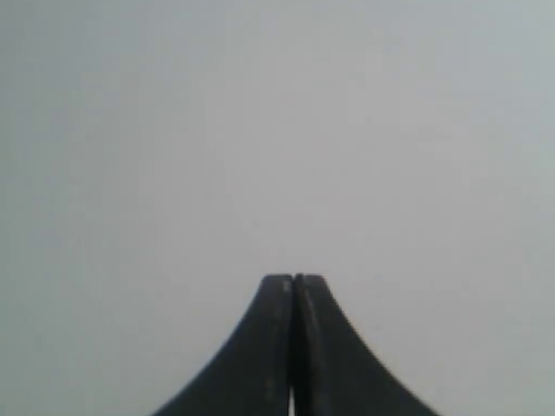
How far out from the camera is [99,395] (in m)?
0.686

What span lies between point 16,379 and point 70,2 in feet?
1.479

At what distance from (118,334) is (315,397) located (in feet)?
2.112

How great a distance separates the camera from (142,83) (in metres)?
0.618

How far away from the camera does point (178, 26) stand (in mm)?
607

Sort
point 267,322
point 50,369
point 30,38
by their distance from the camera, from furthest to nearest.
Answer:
point 50,369
point 30,38
point 267,322

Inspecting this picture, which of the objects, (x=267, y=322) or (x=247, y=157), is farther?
(x=247, y=157)

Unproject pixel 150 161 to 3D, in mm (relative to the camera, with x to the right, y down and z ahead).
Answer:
(-150, -56, 635)

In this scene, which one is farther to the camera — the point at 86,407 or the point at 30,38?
the point at 86,407

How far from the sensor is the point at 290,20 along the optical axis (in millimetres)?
609

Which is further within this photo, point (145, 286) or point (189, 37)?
point (145, 286)

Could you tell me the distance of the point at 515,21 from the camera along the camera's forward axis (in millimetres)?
614

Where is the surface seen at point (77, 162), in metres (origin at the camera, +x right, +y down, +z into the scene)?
(-0.233, -0.054, 0.634)

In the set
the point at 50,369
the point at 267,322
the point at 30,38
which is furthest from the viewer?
the point at 50,369

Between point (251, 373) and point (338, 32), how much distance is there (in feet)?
1.919

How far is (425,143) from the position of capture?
63.7 cm

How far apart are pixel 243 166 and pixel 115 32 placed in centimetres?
21.0

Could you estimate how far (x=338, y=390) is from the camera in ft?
0.247

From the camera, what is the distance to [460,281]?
0.667 m

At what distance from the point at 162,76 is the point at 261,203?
18.8 centimetres

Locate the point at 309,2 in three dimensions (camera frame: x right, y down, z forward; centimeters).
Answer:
(3.7, -23.7, 60.6)

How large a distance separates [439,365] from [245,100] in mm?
406

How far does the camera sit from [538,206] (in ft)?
2.139
